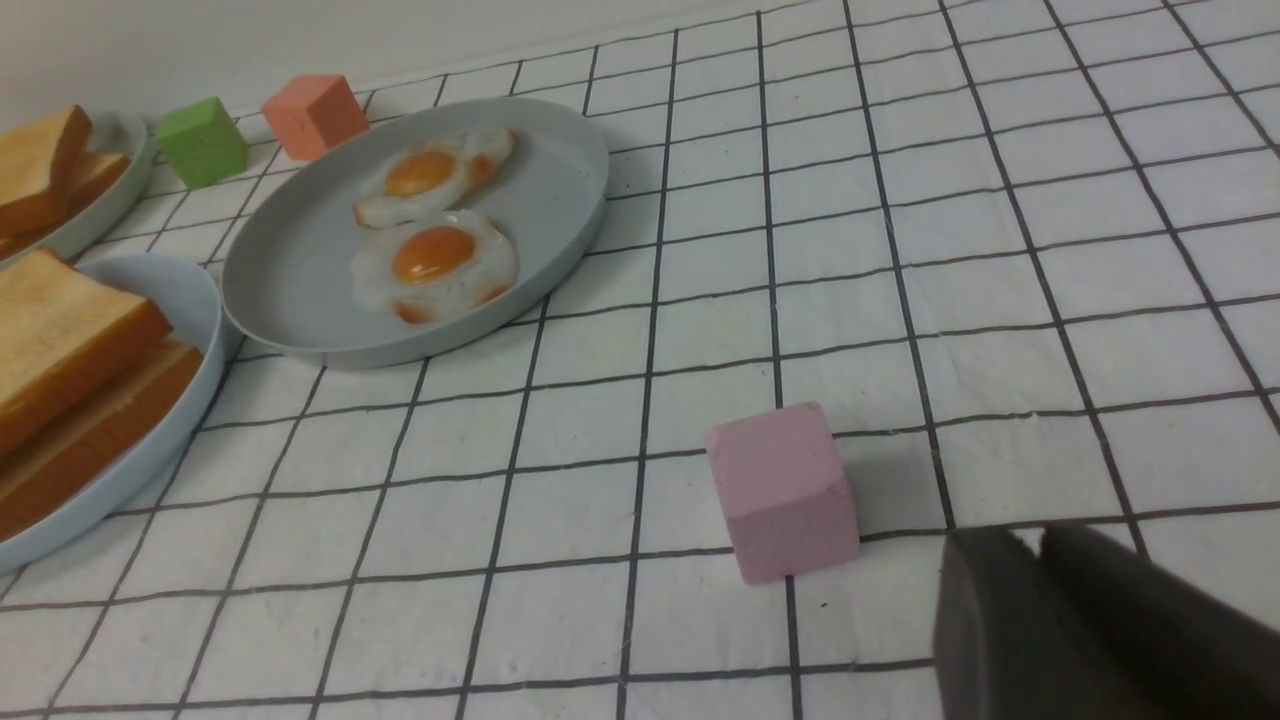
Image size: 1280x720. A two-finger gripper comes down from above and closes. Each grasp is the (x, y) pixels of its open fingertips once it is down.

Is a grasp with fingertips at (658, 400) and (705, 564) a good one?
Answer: No

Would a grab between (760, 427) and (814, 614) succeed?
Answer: Yes

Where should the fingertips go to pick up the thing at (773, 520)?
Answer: [[692, 534], [881, 488]]

